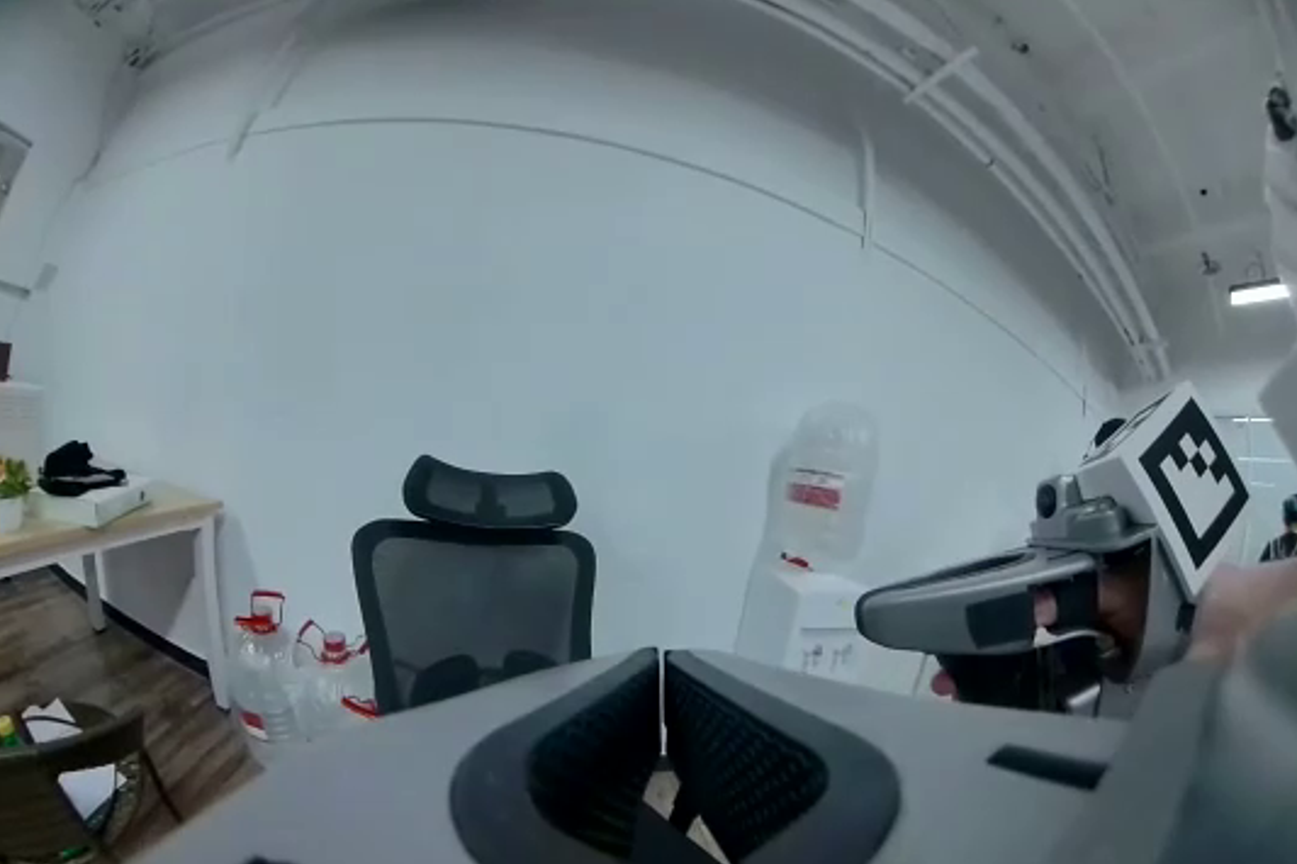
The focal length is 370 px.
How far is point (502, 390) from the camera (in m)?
0.963
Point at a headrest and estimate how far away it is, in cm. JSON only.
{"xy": [439, 490], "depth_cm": 65.9}
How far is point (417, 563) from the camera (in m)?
0.663
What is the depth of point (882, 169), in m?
1.220
